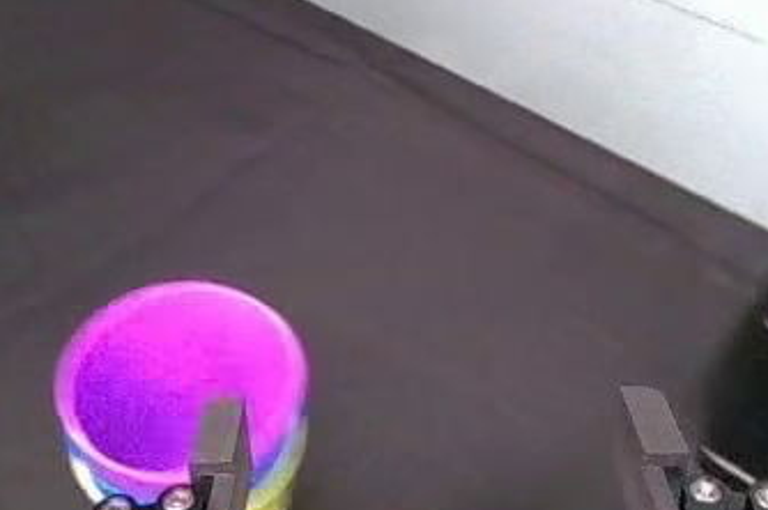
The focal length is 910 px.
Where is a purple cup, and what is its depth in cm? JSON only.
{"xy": [169, 350], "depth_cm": 27.5}
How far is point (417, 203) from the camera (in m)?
0.46
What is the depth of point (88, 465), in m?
0.24
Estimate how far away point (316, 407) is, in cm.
35.9
